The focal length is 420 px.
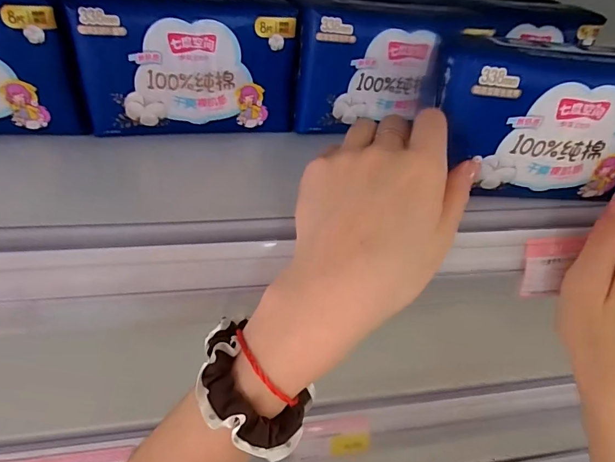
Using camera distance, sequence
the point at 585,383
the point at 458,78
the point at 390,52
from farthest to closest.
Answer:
the point at 390,52 > the point at 585,383 > the point at 458,78

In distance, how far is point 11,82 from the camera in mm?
267

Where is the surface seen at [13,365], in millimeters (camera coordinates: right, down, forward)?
(-326, 149, 458)

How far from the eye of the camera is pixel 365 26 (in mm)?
287

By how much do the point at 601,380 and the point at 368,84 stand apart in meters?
0.244

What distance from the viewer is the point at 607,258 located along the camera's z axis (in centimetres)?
23.3

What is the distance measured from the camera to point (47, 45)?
0.264 metres

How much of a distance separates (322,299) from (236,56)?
187 millimetres

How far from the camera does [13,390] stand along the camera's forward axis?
18.18 inches

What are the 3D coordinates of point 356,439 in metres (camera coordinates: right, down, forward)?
(0.045, 0.189, 0.369)

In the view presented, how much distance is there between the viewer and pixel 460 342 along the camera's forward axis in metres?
0.448

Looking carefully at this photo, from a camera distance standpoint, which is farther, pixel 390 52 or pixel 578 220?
pixel 390 52

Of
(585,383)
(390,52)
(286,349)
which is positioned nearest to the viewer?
(286,349)

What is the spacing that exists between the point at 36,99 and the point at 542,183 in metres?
0.327

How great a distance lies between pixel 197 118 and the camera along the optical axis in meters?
0.302

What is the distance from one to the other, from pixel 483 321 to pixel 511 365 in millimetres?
50

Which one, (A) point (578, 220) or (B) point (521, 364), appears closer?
(A) point (578, 220)

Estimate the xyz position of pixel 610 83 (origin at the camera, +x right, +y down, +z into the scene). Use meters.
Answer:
(0.163, -0.078, 0.228)

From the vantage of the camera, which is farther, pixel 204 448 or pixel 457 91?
pixel 457 91

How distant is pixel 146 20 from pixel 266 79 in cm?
8.2

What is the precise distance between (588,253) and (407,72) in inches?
6.68

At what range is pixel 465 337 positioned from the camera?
1.470 ft

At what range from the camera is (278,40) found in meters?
0.286
